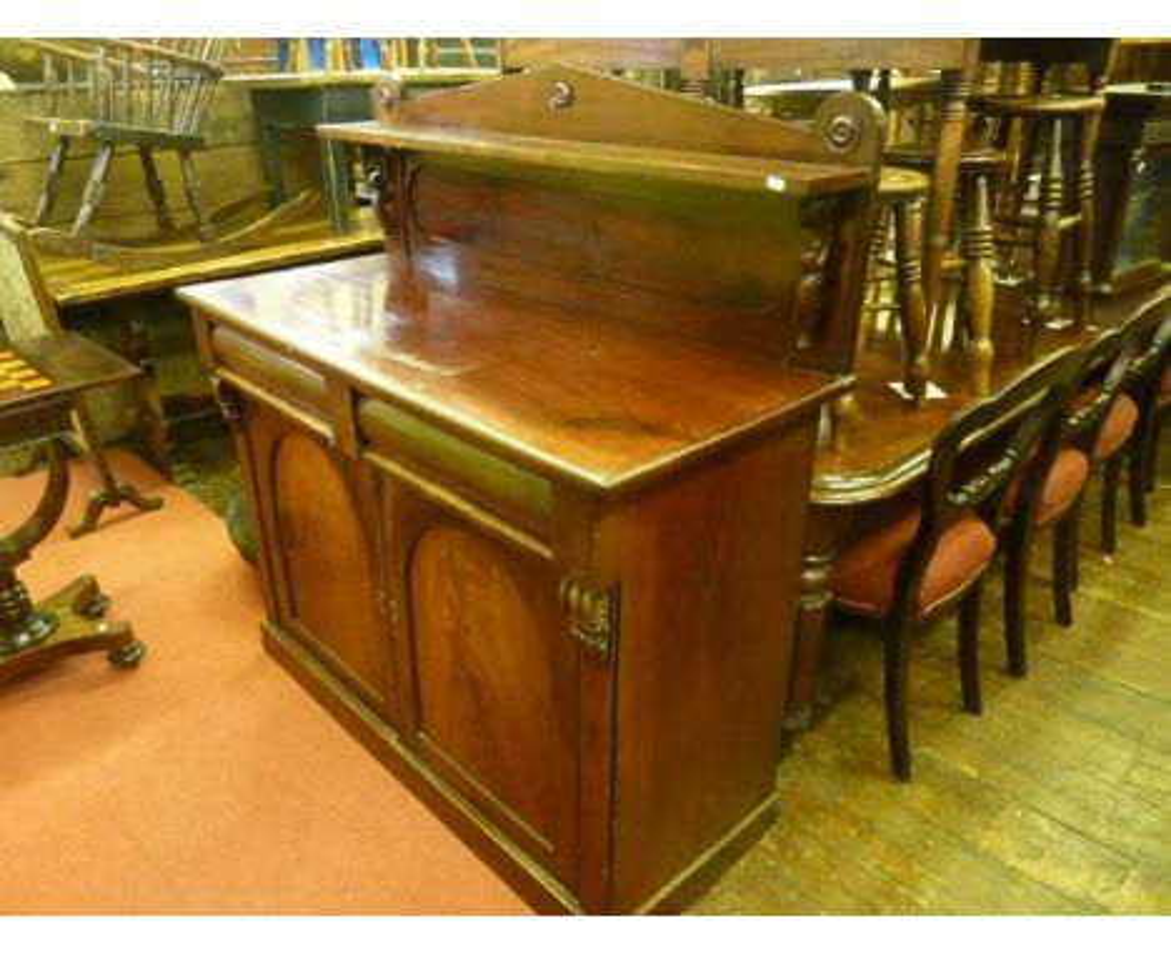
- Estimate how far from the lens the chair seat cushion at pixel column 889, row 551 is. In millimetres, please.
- Estimated at 2626 millimetres.
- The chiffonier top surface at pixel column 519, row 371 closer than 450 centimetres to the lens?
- Yes.
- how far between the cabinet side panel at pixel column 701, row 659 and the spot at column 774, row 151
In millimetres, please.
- Somewhere around 847 millimetres.
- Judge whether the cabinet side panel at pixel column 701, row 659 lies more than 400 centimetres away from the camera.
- No.
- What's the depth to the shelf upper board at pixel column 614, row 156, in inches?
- About 84.8 inches.
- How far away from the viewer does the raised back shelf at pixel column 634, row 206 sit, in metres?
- Approximately 2.328 metres.
